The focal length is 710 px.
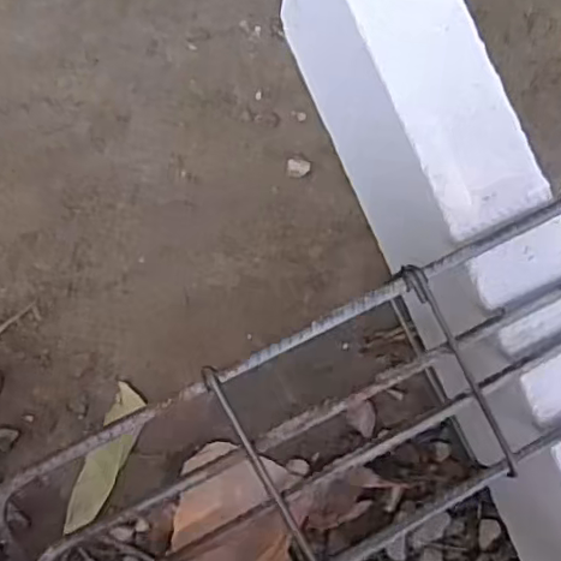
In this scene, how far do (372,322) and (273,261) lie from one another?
10.6 cm

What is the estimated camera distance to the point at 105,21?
2.085 ft

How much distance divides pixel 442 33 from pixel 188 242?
28.5 cm

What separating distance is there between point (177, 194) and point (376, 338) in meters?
0.220

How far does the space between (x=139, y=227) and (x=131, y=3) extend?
7.90 inches

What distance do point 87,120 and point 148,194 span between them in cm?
8.2

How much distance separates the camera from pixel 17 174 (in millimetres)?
616

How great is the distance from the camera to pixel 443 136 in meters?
0.452

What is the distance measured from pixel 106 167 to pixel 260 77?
0.527 ft

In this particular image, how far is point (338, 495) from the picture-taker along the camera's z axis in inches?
23.83

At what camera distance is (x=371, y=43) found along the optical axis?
0.458m

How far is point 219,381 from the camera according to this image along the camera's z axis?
413mm

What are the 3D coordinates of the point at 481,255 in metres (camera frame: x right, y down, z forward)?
(0.129, -0.016, 0.442)

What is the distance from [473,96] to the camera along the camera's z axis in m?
0.455

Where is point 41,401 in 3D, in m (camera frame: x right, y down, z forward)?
(-0.197, 0.101, 0.608)

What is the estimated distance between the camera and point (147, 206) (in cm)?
62.7

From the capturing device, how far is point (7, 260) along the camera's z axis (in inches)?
24.06

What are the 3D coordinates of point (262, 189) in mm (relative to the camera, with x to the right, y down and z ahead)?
(-14, -83, 642)
